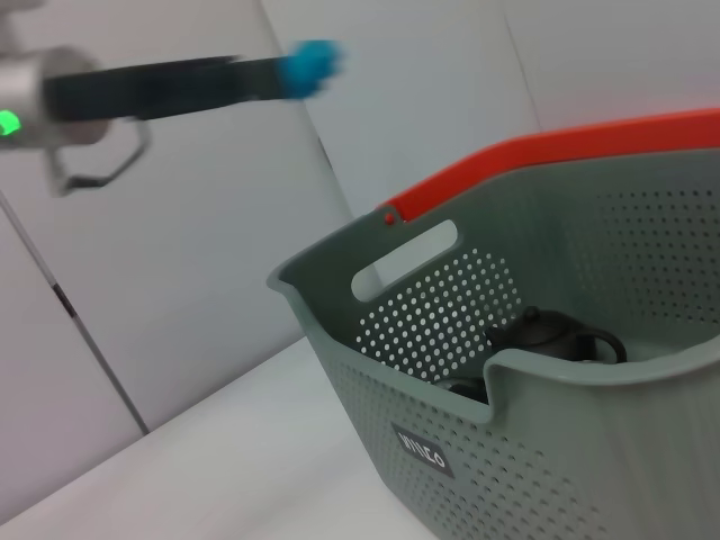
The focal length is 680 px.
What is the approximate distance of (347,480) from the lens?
0.590m

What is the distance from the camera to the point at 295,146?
0.911 m

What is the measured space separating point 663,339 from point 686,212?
125 mm

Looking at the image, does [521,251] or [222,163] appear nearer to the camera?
[521,251]

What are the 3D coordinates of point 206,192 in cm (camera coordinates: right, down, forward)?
(-20.4, -10.2, 86.9)

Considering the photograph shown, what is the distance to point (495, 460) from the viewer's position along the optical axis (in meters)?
0.323

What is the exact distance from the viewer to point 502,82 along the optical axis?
0.598 meters

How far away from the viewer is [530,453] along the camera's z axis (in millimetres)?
292

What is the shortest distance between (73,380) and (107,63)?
14.98 inches

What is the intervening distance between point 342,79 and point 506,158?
0.283 metres

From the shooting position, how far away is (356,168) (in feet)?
2.873

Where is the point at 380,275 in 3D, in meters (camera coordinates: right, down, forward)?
(0.020, 0.003, 0.985)

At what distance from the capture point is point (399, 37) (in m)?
0.679

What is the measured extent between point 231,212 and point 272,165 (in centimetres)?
8.3

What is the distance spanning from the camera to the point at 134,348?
86.0 cm

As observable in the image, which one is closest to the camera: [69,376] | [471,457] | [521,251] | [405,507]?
[471,457]

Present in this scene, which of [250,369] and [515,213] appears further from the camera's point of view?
[250,369]
